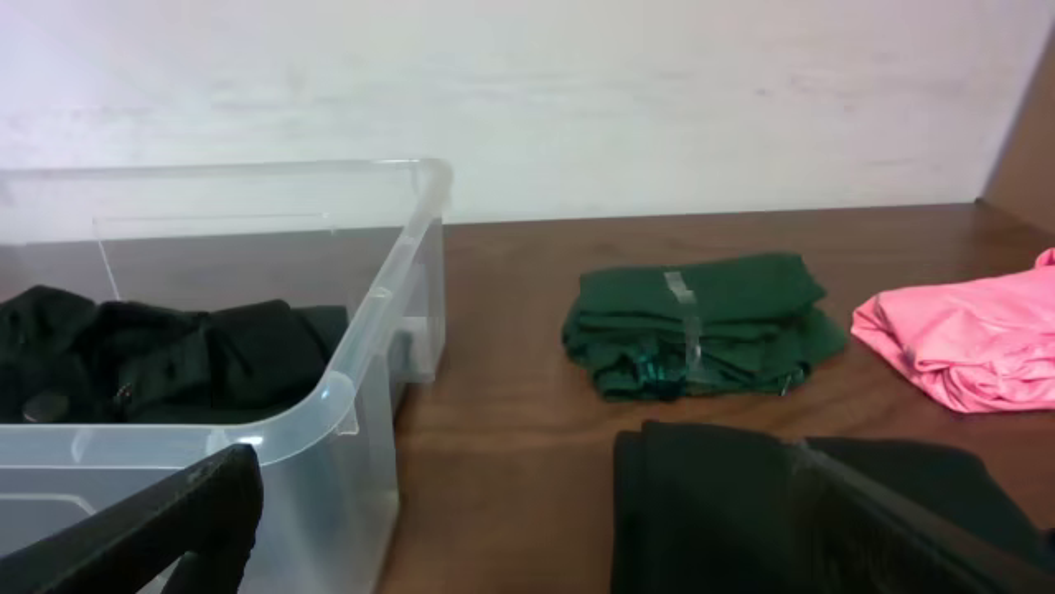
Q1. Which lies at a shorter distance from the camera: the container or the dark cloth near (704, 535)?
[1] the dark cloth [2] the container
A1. 1

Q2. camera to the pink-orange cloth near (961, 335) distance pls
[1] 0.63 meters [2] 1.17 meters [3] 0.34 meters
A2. 3

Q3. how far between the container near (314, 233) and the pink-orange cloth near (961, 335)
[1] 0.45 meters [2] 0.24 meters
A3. 1

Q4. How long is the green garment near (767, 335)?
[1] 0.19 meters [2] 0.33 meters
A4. 1

